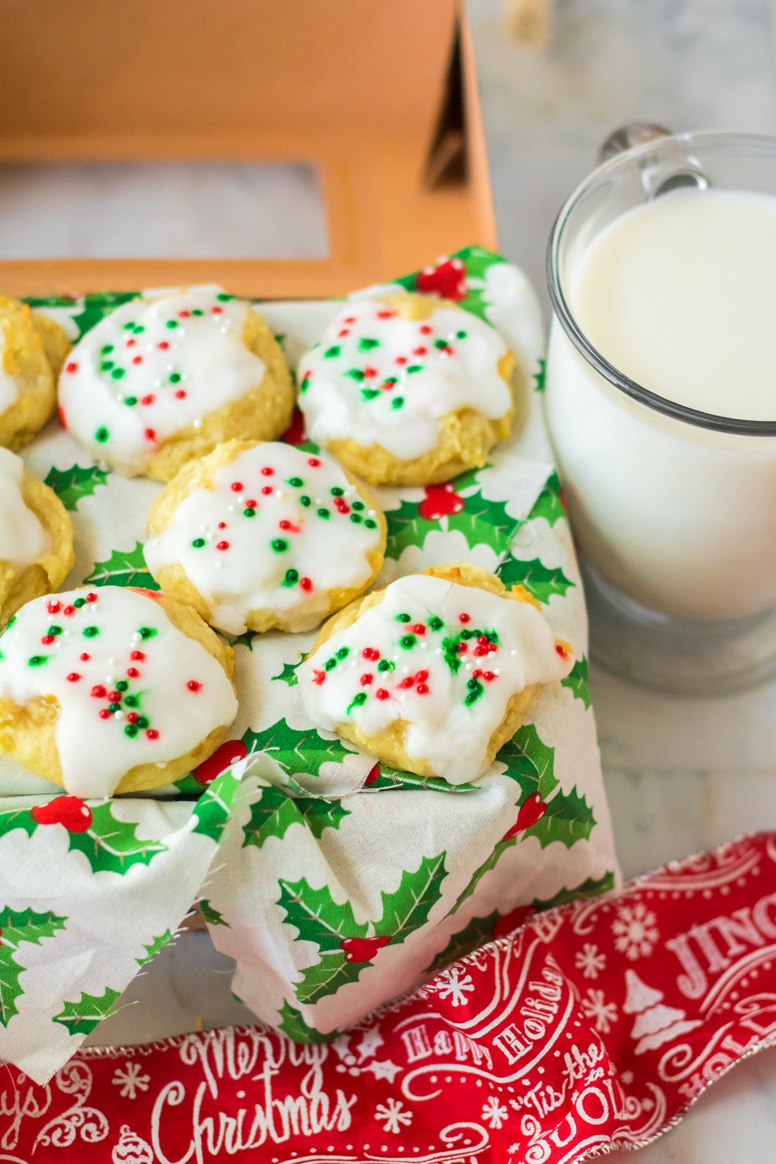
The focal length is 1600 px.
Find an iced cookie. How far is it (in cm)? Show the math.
Pixel: (432, 669)
Edge pixels: (304, 700), (567, 644)
Apparent size = sqrt((567 - 304)**2 + (700 - 644)**2) = 269 px
Actual size ~ 6.1 cm
Distance = focal length * actual size / apparent size = 1600 * 6.1 / 269 = 36.3 cm
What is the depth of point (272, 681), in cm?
37.8
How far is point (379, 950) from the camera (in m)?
0.361
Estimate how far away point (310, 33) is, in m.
0.511
